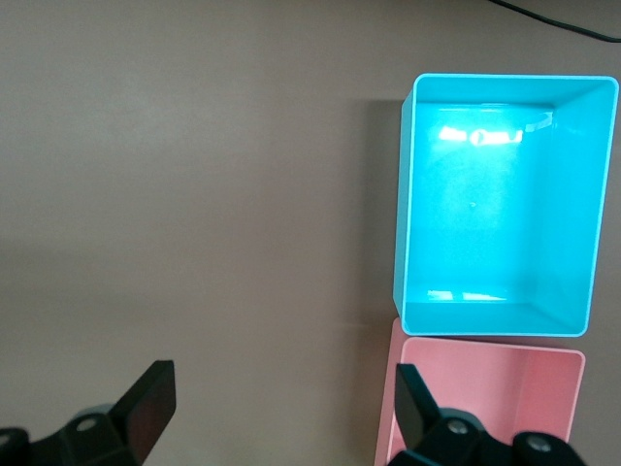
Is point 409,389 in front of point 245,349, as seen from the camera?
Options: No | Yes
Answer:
Yes
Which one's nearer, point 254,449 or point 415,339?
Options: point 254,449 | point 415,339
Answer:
point 415,339
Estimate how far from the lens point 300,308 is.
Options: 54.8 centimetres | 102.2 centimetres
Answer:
54.8 centimetres
